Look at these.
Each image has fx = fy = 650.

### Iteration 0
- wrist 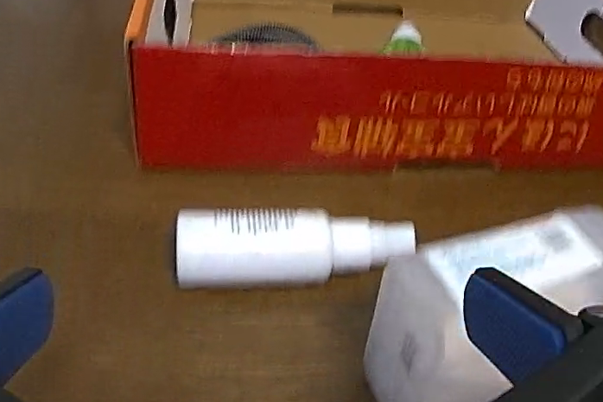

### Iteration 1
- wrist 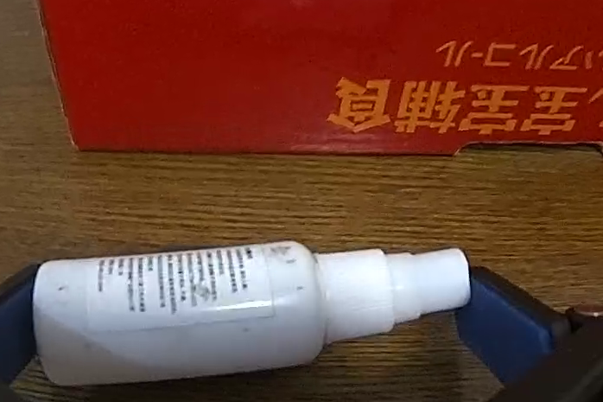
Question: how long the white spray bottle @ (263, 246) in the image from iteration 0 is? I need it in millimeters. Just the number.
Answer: 98

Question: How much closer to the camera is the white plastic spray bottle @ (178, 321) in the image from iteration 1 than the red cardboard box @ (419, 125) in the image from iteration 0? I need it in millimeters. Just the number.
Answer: 194

